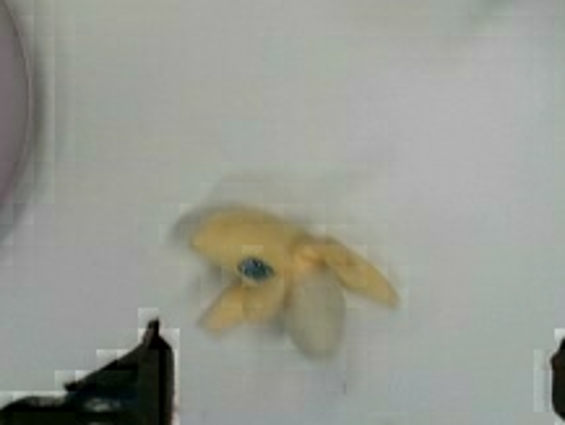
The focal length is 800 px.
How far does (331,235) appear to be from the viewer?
50.7cm

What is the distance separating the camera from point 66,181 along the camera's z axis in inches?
19.58

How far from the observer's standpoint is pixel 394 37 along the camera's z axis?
0.523 metres

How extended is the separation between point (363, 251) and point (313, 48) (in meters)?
0.134

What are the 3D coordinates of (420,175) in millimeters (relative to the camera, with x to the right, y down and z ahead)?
(86, -23, 515)

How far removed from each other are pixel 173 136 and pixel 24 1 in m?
0.130

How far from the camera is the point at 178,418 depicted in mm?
490

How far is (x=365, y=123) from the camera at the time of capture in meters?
0.517

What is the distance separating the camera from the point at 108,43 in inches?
19.90

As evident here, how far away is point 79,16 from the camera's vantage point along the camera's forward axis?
506 millimetres

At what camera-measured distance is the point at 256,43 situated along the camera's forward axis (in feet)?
1.694

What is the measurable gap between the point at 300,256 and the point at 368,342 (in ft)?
0.224

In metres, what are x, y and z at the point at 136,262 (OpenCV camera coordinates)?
(-0.092, 0.031, 0.501)

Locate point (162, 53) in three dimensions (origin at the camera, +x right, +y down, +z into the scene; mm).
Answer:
(-77, -102, 509)

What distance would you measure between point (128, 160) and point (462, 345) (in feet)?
0.775

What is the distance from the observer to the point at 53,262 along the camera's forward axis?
1.620ft

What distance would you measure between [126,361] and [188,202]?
366 millimetres

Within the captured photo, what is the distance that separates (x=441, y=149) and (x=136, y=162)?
0.631 feet
